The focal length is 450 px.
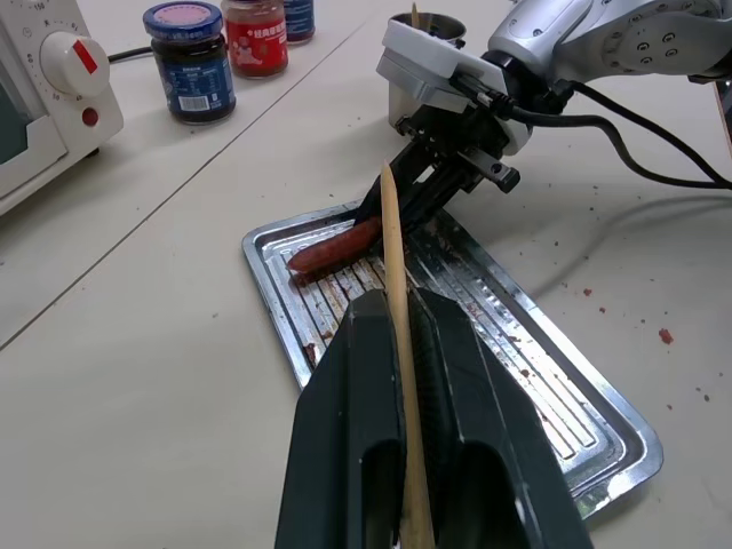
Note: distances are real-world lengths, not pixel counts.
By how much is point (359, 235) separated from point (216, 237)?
0.091 m

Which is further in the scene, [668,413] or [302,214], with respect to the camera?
[302,214]

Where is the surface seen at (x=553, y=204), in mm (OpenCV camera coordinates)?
(143, -53, 336)

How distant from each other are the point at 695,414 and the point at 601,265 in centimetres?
10.7

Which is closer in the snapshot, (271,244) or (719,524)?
(719,524)

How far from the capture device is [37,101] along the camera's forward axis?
27.0cm

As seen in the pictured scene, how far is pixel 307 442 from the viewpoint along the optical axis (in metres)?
0.062

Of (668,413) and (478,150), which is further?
(478,150)

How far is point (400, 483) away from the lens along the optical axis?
0.207ft

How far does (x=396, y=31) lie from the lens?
9.39 inches

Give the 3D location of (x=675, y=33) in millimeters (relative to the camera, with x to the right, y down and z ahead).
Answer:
(176, -136, 249)

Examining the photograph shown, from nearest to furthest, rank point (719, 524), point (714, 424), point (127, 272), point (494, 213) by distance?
1. point (719, 524)
2. point (714, 424)
3. point (127, 272)
4. point (494, 213)

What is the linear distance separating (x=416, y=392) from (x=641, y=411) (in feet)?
0.646

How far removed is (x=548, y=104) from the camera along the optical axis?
0.277 metres

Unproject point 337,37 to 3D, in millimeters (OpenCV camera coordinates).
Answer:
(-29, -289, 544)

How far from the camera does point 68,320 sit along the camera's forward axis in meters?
0.243

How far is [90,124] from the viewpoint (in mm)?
309

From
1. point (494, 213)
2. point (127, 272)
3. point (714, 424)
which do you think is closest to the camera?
point (714, 424)

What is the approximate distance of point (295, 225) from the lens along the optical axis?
0.288 meters

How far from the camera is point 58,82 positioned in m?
0.272

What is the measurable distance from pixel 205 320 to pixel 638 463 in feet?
0.714

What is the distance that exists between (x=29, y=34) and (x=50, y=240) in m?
0.119

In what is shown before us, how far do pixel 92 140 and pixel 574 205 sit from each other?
351 millimetres
